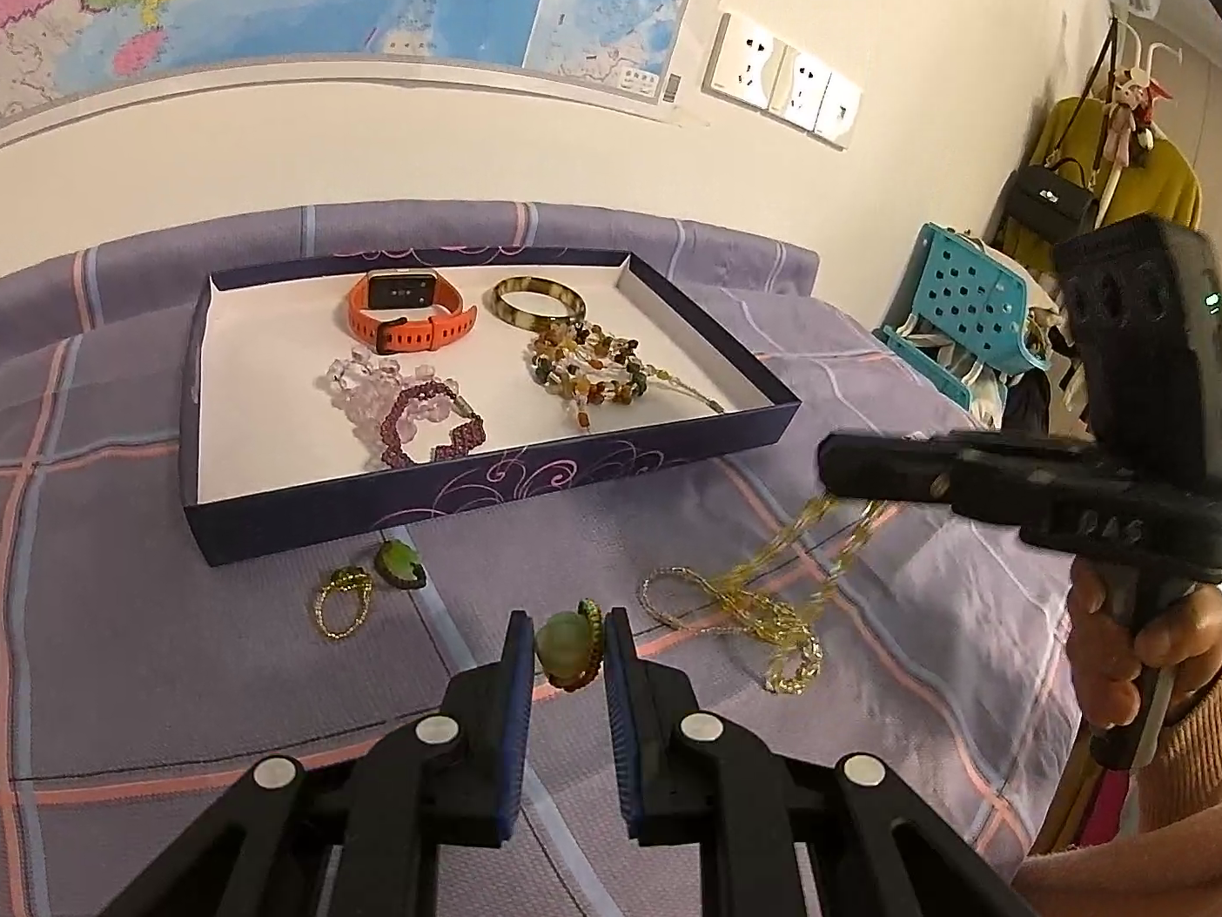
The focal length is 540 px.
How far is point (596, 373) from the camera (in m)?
0.293
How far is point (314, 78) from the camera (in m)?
0.246
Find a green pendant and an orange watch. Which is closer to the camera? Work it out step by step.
Green pendant: at (397, 560), depth ≈ 17.3 cm
Orange watch: at (412, 289), depth ≈ 29.2 cm
Compare the depths: 17.3 < 29.2
Answer: green pendant
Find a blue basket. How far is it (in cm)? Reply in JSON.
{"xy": [968, 297], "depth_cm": 66.6}
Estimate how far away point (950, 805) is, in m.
0.149
